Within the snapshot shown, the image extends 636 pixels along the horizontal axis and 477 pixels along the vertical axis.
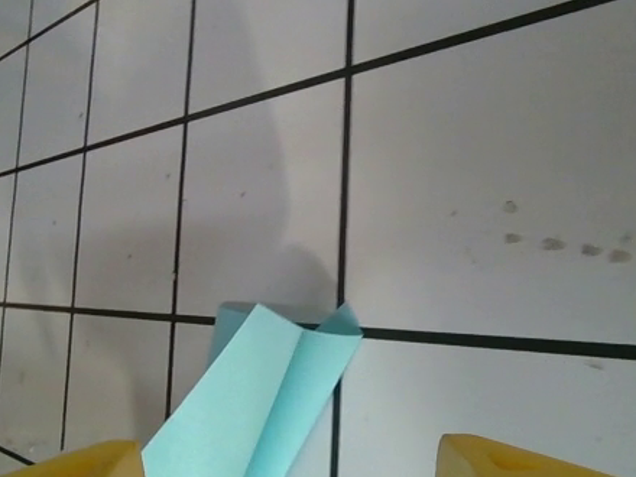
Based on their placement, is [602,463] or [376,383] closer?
[602,463]

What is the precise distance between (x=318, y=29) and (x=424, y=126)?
0.070m

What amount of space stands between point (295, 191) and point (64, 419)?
0.213 m

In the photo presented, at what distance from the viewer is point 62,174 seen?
0.362 m

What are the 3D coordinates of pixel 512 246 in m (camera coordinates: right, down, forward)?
(0.059, 0.003, 0.178)

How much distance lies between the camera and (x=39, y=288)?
1.195 ft

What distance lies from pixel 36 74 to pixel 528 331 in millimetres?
385

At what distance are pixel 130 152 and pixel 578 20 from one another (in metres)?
0.229

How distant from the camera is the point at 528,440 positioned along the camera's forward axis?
0.167 m

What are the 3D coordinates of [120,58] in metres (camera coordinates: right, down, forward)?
(-0.117, -0.107, 0.333)

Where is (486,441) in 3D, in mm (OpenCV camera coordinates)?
(26, 31, 88)

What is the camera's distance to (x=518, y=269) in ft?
0.577

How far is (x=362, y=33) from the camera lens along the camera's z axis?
0.734 ft

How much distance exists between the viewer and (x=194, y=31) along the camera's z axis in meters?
0.290

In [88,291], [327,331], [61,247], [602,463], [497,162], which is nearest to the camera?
[602,463]

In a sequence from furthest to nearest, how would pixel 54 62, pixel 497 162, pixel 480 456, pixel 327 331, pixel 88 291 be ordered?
pixel 54 62 → pixel 88 291 → pixel 327 331 → pixel 497 162 → pixel 480 456

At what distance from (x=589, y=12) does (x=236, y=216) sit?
15.2 cm

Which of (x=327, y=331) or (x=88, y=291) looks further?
(x=88, y=291)

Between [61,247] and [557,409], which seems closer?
[557,409]

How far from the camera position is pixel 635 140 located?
16.1 cm

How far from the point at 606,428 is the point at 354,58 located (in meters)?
0.152

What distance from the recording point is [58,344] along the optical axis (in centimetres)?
34.1

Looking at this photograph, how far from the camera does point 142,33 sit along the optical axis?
1.055 feet
